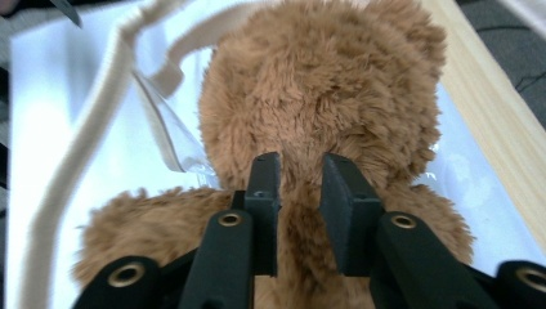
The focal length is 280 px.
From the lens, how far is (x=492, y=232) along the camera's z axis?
0.259 m

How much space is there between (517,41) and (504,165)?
1.253m

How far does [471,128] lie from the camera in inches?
11.70

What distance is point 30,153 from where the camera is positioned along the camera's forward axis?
1.070 feet

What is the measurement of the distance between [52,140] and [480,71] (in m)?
0.509

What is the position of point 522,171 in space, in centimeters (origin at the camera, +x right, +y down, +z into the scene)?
(24.9, 1.7, 27.7)

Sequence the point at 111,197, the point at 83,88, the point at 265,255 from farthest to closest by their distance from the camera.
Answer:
the point at 83,88 > the point at 111,197 > the point at 265,255

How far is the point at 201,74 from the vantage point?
345 mm

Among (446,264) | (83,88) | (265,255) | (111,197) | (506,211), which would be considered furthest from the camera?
(83,88)

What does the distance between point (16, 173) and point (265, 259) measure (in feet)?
1.251

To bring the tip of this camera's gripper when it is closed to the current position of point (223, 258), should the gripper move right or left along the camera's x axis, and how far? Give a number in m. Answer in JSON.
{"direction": "left", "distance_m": 0.019}

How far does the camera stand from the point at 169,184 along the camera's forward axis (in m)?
0.303

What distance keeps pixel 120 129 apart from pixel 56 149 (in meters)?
0.078

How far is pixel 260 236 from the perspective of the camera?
7.4 cm

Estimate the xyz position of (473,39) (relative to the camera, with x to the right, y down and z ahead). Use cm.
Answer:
(25.1, -14.4, 34.7)

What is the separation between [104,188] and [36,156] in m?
0.099

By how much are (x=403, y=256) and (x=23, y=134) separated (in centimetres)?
43.2

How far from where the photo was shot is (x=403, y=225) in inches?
2.62

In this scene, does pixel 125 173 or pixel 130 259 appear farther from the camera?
pixel 125 173

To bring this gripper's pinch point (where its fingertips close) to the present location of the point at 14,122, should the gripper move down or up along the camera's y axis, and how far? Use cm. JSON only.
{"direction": "up", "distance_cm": 4.5}

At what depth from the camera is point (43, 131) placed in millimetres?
335

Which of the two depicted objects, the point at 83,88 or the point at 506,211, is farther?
the point at 83,88

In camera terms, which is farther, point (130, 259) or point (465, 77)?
point (465, 77)

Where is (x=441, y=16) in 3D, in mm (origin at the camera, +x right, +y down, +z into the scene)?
(216, -178, 357)

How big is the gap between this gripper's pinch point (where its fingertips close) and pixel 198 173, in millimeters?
210

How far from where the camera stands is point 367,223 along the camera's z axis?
0.238 feet

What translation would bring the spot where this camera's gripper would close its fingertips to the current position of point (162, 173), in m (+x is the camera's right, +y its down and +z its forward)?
(-0.129, 0.014, 0.195)
